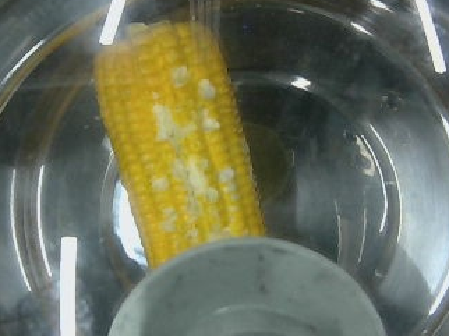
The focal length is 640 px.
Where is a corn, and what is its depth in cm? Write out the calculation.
Pixel: (177, 149)
Edge pixels: (115, 157), (239, 119)
Size in the image = √((239 − 115)² + (157 − 119)²) = 130 px
Physical size ≈ 4.9 cm
Depth = focal length × physical size ÷ size in the image = 640 × 4.9 ÷ 130 = 24.1 cm
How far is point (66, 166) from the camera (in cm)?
27.8
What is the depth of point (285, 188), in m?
0.290
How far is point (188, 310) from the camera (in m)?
0.154
